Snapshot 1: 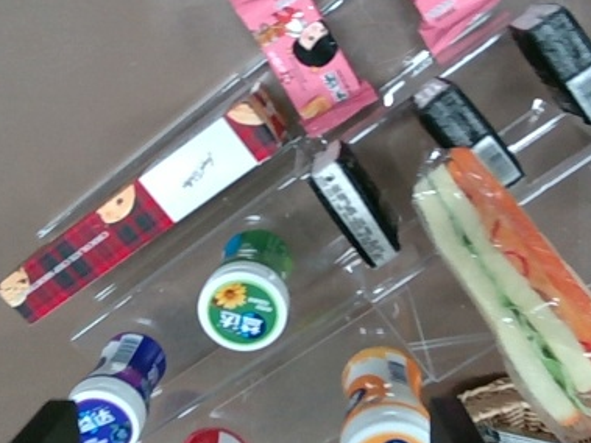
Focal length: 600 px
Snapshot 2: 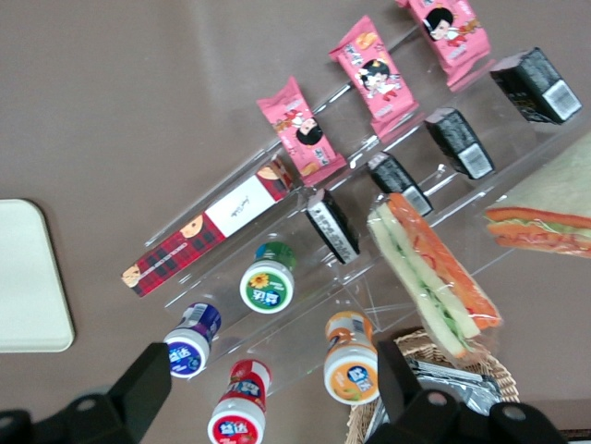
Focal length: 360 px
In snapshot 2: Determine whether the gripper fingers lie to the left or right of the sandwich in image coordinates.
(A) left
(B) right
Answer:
A
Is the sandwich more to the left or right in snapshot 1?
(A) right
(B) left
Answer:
A
